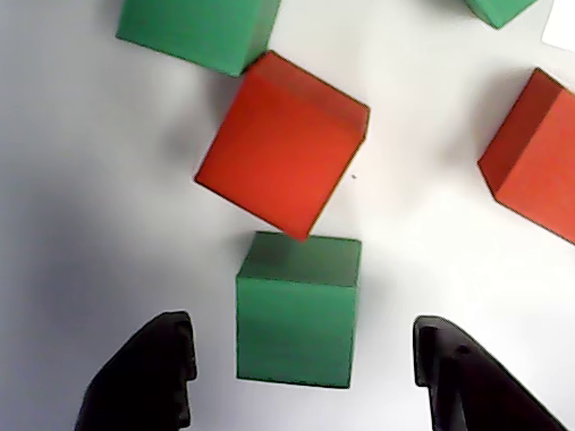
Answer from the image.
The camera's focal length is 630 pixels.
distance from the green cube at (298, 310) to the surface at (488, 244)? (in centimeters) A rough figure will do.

It's about 4 cm.

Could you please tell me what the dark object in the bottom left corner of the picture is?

It is one of the gripper's fingers.

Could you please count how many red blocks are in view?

Two red blocks.

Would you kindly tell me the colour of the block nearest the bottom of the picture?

The block nearest the bottom is green.

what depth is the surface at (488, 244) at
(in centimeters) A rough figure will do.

It's about 12 cm away.

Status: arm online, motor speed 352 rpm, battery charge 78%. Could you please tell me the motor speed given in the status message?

The motor speed is 352 rpm.

